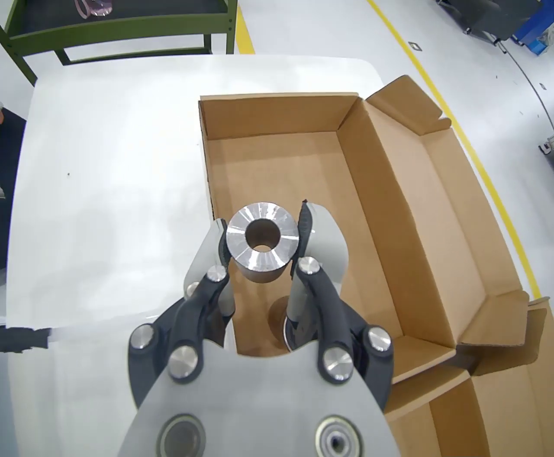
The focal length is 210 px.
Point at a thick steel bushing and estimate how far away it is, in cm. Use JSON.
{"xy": [239, 237], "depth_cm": 11.1}
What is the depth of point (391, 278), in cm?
25.5
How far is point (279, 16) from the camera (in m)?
1.341
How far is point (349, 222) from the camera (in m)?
0.281
